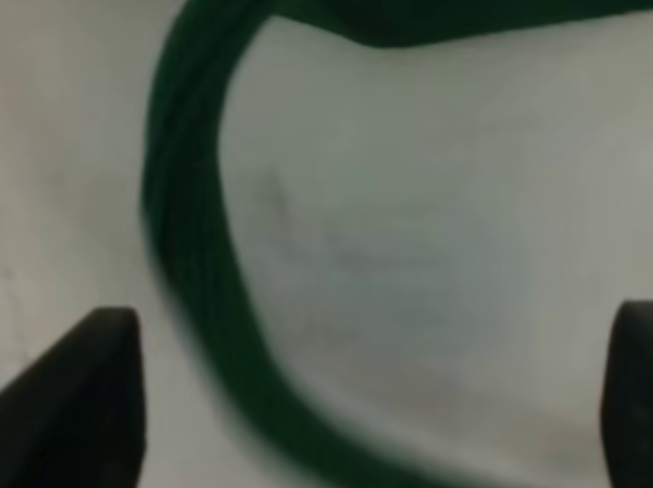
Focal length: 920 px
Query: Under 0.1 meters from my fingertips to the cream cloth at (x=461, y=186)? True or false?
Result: False.
